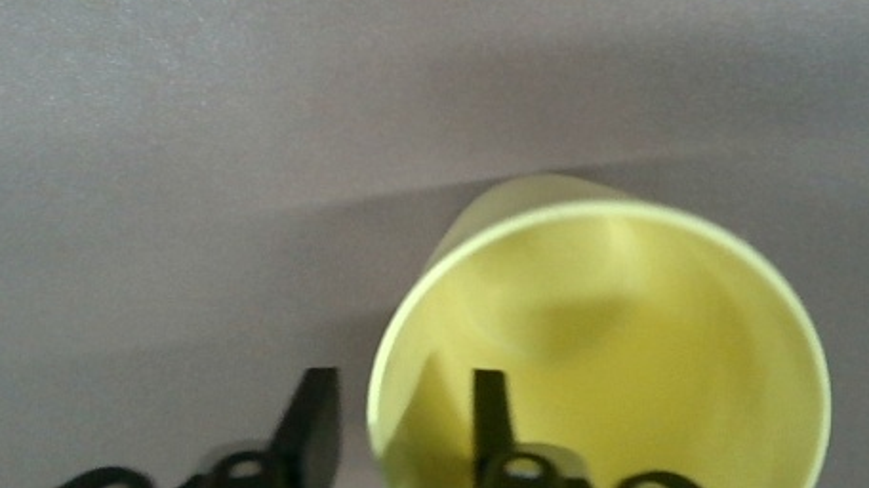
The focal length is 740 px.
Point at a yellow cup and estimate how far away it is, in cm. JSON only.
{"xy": [652, 344], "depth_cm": 18.8}
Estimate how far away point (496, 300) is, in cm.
20.1
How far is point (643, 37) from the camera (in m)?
0.194
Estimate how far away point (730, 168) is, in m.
0.199
